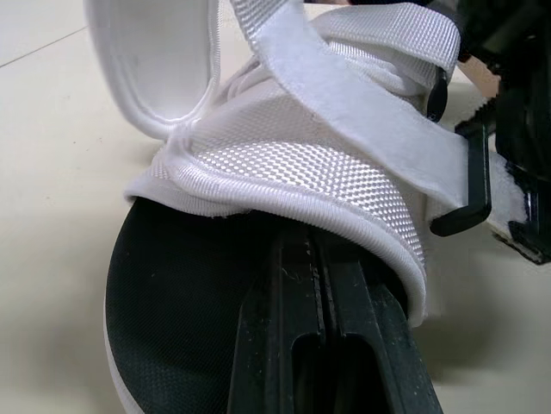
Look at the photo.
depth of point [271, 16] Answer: 2.9 inches
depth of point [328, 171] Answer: 2.8 inches
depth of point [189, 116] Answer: 5.7 inches
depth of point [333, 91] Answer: 3.0 inches
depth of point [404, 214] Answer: 3.0 inches
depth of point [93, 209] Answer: 5.1 inches
